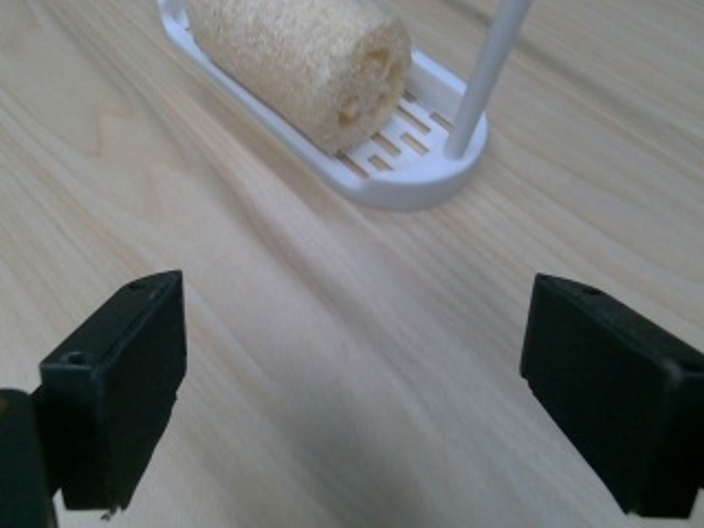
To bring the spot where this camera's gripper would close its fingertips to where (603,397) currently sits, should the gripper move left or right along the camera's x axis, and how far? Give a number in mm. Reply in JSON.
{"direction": "right", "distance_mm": 42}

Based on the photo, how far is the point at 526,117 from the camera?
20.9 centimetres

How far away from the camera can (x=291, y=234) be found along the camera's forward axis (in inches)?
6.71

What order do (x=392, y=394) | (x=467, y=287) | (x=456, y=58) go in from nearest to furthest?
(x=392, y=394) → (x=467, y=287) → (x=456, y=58)

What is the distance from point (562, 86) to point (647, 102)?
0.121 feet

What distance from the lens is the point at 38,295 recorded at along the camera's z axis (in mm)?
149

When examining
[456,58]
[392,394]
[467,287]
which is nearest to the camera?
[392,394]

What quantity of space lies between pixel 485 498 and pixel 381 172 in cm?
10.6

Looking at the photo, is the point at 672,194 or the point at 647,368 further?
the point at 672,194

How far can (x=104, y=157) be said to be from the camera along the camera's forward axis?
0.178 m

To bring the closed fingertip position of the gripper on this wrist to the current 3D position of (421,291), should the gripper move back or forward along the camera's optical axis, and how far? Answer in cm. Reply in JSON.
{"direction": "forward", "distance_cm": 5.3}

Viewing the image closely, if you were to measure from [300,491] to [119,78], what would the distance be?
181 mm

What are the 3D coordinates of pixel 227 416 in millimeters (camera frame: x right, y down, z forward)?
(-37, 45, 139)

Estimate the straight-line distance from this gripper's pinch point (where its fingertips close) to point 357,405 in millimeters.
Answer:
48

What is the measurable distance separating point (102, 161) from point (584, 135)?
0.642 ft

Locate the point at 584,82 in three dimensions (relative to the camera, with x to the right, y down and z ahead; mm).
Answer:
(103, -81, 223)

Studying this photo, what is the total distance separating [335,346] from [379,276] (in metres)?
0.030

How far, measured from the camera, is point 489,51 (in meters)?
0.137

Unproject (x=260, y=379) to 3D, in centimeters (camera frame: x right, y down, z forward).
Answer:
(-2.8, 3.5, 14.5)

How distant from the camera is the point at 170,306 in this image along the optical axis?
3.31 inches

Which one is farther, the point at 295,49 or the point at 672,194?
the point at 672,194

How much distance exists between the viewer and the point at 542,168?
197 millimetres

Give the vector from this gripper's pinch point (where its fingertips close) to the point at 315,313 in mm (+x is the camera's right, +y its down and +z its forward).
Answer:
(-10, 10, 44)

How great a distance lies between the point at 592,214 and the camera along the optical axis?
0.617 feet

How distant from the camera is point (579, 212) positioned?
18.8cm

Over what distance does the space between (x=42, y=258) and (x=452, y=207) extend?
0.485 feet

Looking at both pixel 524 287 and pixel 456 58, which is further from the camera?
pixel 456 58
